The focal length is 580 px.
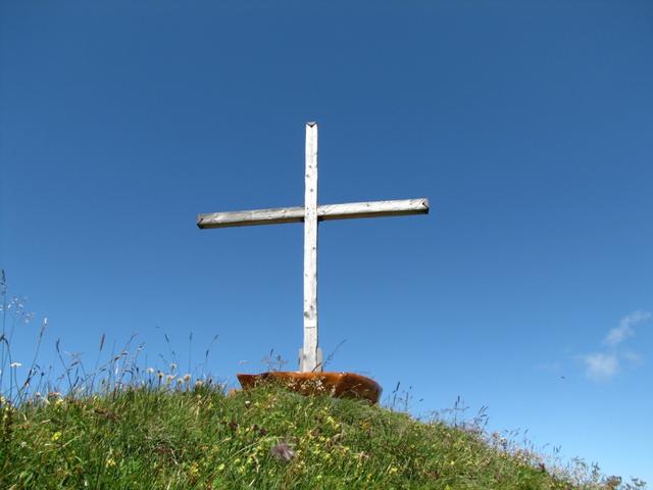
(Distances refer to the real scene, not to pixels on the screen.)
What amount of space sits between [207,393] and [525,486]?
3727mm

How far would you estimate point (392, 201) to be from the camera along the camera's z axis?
9.26 metres

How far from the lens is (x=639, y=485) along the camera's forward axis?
8.54 metres

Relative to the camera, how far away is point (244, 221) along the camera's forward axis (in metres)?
9.76

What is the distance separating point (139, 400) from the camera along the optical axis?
5.34 meters

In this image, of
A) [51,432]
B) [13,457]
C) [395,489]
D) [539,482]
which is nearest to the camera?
[13,457]

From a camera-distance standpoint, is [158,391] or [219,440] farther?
[158,391]

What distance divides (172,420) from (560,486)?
4.90 metres

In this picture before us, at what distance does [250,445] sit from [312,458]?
68 cm

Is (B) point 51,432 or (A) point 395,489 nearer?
(B) point 51,432

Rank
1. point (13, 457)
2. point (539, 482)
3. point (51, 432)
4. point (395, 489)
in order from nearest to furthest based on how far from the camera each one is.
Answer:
point (13, 457) → point (51, 432) → point (395, 489) → point (539, 482)

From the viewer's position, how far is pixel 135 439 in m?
4.41

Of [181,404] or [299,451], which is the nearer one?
[299,451]

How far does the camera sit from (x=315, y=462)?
16.1ft

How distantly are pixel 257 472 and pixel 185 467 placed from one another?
0.53 m

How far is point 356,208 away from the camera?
30.6ft

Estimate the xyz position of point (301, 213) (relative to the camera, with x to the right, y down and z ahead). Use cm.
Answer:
(-40, -50, 941)

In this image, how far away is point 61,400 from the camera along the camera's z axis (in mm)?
4617

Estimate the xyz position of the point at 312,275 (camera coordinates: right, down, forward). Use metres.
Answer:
(-0.21, 0.46, 8.87)

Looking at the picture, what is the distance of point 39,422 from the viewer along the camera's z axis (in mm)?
4328

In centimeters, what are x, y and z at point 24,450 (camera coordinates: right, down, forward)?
(-184, 126, 356)

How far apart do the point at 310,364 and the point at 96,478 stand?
5.18 metres

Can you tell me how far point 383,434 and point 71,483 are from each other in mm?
3807
